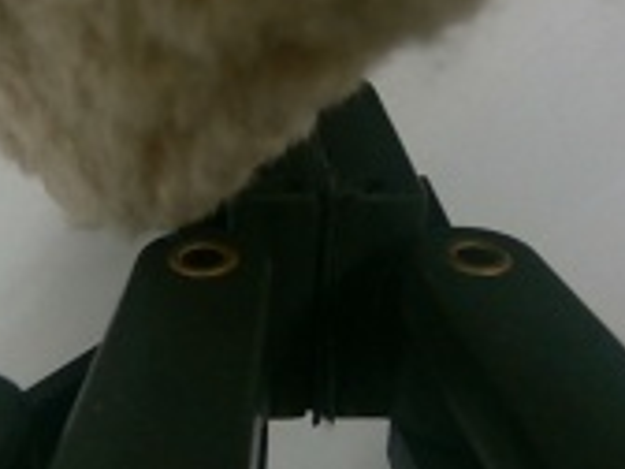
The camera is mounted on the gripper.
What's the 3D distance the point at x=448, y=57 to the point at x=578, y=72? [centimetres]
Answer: Around 2 cm.
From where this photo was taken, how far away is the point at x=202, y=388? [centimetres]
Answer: Around 6 cm.
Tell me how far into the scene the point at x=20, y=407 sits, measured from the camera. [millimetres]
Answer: Around 62 mm.
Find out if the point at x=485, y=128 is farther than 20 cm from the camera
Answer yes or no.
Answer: No.
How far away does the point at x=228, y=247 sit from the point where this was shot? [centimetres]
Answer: Around 8 cm.
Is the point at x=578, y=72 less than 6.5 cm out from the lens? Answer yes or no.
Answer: No.
